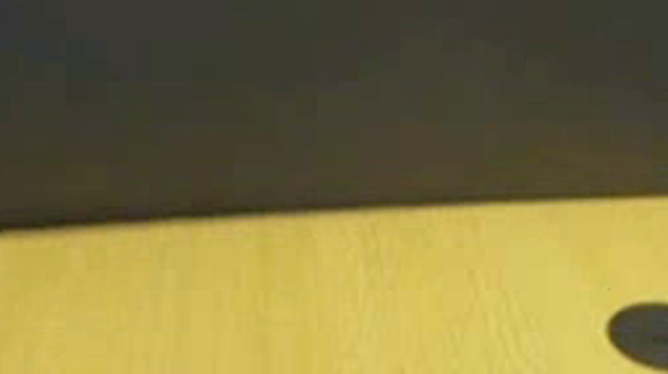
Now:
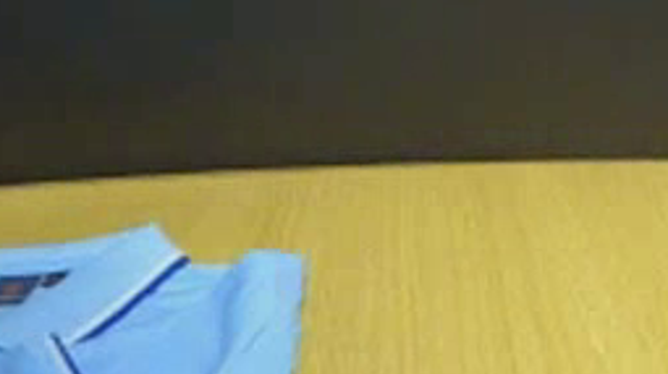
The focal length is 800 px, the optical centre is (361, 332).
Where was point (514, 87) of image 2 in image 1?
[283, 131]
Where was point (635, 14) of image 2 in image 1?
[437, 37]
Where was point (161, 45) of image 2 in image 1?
out of view
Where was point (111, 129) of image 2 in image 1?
out of view
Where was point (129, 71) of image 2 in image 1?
out of view
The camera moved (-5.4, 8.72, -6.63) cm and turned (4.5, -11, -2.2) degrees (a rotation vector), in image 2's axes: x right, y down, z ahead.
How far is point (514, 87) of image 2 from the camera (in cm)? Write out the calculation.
In image 1: (283, 131)
Lens distortion: too large to triangulate
Depth ≈ 45.9 cm
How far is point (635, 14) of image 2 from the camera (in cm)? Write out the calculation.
In image 1: (437, 37)
Lens distortion: too large to triangulate
Depth ≈ 41.4 cm
